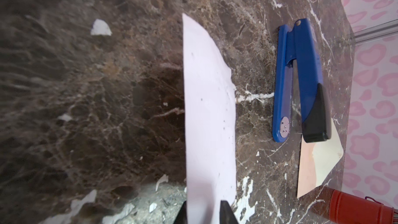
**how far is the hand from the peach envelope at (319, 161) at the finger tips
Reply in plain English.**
About 14.0 inches straight-line.

